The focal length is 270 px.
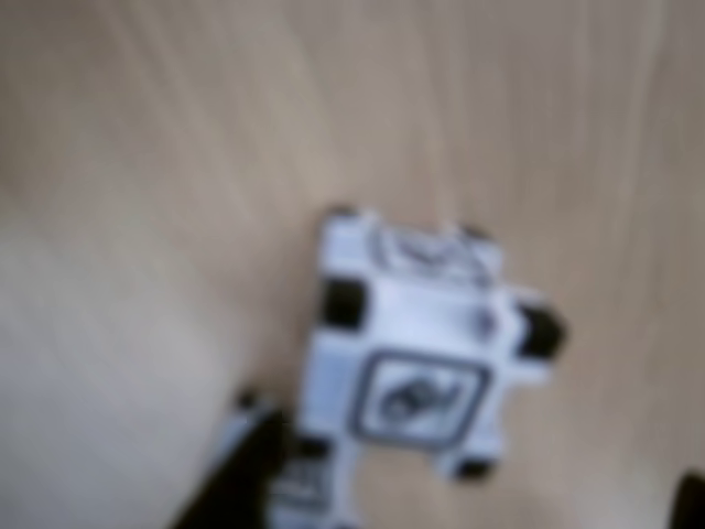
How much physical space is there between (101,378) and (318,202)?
0.463 ft

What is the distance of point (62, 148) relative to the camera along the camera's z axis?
0.302 feet

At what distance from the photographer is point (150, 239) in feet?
0.349

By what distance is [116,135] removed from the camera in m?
0.091

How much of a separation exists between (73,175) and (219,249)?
5.5cm

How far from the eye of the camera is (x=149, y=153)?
0.094 meters

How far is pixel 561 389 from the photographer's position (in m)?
0.146

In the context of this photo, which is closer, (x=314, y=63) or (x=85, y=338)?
(x=314, y=63)

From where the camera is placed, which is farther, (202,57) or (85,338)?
(85,338)

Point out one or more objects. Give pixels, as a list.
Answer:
- cube (420, 352)

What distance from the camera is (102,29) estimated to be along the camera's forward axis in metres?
0.079

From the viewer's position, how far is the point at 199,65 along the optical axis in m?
0.084

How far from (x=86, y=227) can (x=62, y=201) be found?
0.012m

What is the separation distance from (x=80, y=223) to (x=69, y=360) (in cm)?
7.5

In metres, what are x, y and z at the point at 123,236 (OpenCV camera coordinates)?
(-0.086, -0.011, 0.106)

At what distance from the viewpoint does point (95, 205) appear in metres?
0.100

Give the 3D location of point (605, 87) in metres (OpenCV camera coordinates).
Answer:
(0.088, -0.060, 0.089)
